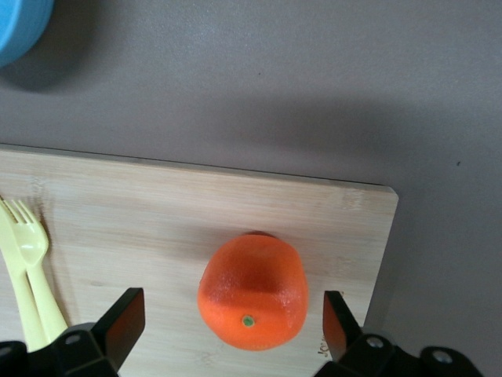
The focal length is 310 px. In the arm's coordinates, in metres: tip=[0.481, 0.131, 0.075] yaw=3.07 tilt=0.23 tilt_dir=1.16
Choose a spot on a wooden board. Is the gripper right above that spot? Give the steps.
Wooden board: at (158, 213)
Spot straight below the gripper: (238, 288)
Gap right in the image ≈ -0.065 m
Gap up in the image ≈ 0.026 m
Image right, in the arm's axes = (cos(yaw), sin(yaw)) = (cos(3.07), sin(3.07)) = (-0.997, 0.072)
Image up, in the arm's axes = (-sin(yaw), cos(yaw)) = (-0.072, -0.997)
Move = gap right * image right + gap up * image up = -0.065 * (-0.997, 0.072) + 0.026 * (-0.072, -0.997) = (0.063, -0.031) m
Goal = tip + move = (0.481, 0.131) + (0.063, -0.031) = (0.544, 0.100) m
Length of the move = sqrt(0.063^2 + (-0.031)^2) = 0.070 m
Lined up (within 0.02 m)? 0.070 >= 0.02, so no
